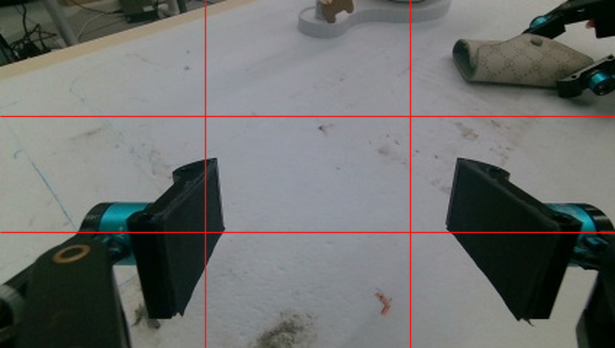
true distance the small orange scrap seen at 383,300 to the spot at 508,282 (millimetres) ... 87
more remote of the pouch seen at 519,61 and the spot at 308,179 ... pouch seen at 519,61
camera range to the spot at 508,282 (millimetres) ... 80
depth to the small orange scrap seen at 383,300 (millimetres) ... 158
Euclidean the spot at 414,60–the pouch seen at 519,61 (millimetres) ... 95
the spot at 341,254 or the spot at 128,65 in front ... spot at 341,254
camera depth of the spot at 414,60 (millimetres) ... 331
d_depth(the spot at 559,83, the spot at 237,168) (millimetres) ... 72
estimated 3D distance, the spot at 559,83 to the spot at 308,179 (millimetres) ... 259
